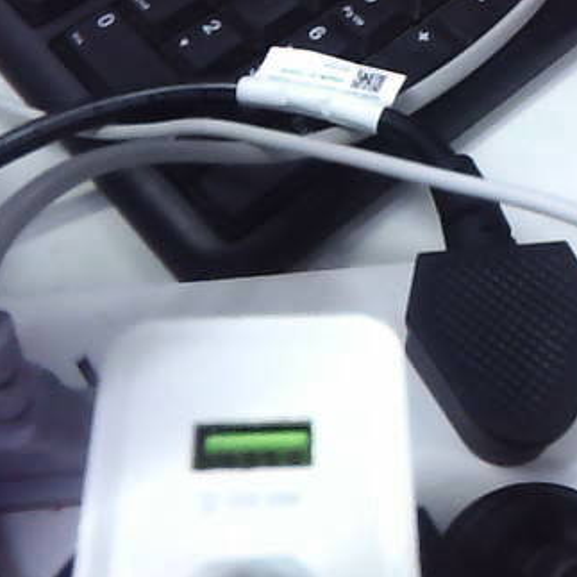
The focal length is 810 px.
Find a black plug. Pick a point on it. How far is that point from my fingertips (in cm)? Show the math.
Where the fingertips would meet: pixel (270, 524), depth ≈ 9.6 cm
Black plug: pixel (501, 313), depth ≈ 13.9 cm
Forward = object depth - fingertip depth = 13.9 - 9.6 = 4.3 cm
Right of the fingertips ≈ 3.6 cm
Down from the fingertips ≈ -1.9 cm
Total distance = √(forward² + right² + down²) = √(4.3² + 3.6² + (-1.9)²) = 5.9 cm
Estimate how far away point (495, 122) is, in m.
0.218
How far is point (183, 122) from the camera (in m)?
0.183
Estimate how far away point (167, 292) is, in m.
0.161
